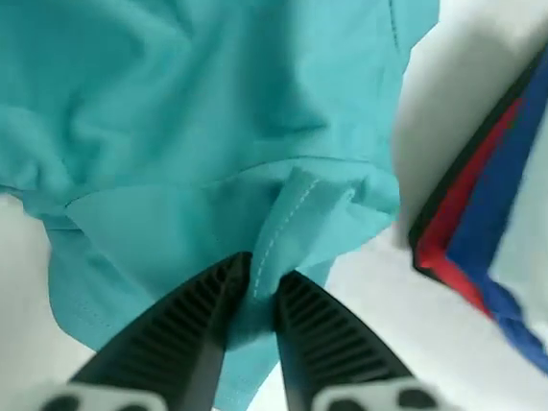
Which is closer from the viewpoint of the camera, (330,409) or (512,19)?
(330,409)

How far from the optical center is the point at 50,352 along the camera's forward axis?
0.22m

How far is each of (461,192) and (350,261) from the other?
62 mm

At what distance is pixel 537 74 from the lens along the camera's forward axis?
0.18 metres

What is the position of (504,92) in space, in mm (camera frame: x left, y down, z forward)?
(-112, -55, 210)

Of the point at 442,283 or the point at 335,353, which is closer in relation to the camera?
the point at 335,353

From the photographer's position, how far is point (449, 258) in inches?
6.87

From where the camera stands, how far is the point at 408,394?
0.248 ft

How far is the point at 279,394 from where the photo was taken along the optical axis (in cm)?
22.5

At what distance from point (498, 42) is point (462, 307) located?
0.13m

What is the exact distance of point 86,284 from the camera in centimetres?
20.2

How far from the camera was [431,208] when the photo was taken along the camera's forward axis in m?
0.21

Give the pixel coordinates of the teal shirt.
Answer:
(202, 101)

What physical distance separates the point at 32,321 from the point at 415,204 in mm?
197

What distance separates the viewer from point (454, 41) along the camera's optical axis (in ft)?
0.67

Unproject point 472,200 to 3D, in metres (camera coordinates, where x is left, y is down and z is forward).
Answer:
(-0.082, -0.002, 0.178)

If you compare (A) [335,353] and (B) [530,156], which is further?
(B) [530,156]

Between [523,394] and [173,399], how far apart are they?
0.22 m
